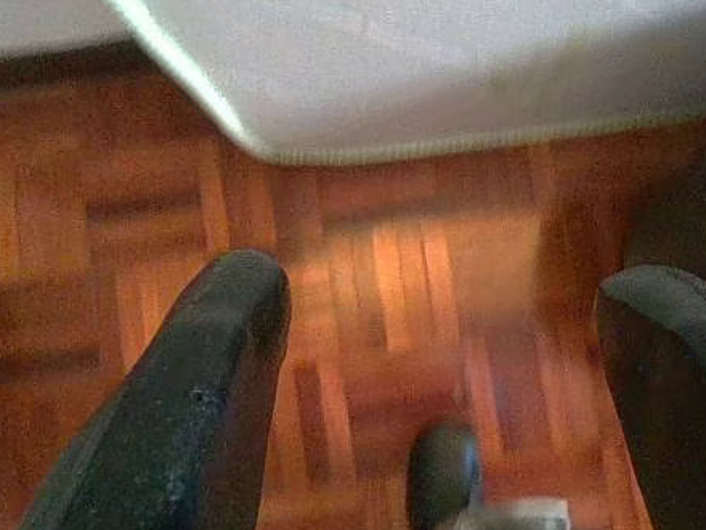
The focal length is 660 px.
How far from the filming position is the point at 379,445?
64.0cm

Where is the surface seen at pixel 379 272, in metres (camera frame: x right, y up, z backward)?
(0.027, -0.008, -0.654)

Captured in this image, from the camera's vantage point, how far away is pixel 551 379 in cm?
63.2

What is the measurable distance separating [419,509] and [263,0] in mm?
455

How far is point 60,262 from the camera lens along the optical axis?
0.69 metres

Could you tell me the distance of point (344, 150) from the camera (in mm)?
658

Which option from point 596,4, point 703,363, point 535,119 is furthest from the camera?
point 535,119

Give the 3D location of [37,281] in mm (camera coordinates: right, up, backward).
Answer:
(-323, -17, -689)

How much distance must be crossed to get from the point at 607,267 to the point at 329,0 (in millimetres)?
398

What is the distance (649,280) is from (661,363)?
15 millimetres

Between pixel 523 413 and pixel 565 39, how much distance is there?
13.92 inches

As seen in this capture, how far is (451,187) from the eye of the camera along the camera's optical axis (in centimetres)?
65.4

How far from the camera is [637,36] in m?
0.47

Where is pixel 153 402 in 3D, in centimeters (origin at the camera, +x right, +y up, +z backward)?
(-1.9, -1.3, -6.5)

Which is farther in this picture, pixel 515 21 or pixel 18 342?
pixel 18 342

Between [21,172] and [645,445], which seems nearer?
[645,445]

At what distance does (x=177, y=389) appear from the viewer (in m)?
0.07

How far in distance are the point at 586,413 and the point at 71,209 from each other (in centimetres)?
56.2

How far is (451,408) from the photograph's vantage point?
0.64 metres

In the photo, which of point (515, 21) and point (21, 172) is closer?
point (515, 21)

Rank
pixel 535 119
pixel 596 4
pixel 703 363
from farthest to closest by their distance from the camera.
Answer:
pixel 535 119, pixel 596 4, pixel 703 363

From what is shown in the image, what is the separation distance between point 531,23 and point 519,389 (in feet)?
1.15

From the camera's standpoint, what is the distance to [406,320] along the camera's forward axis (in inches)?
25.50
